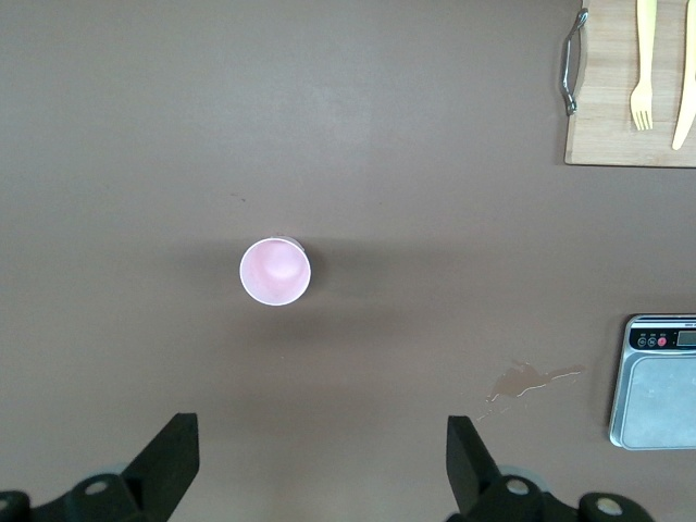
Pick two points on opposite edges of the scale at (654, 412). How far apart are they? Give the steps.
Real size: about 19.7 cm
Edges: (653, 315), (653, 449)
Apparent size = 449 - 315 = 134 px
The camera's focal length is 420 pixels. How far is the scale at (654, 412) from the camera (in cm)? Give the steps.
Depth = focal length * real size / apparent size = 420 * 19.7 / 134 = 61.7 cm
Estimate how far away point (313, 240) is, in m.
0.544
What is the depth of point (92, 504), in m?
0.097
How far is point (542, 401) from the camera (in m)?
0.612
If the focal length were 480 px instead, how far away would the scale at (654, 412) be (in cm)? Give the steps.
Depth = focal length * real size / apparent size = 480 * 19.7 / 134 = 70.6 cm
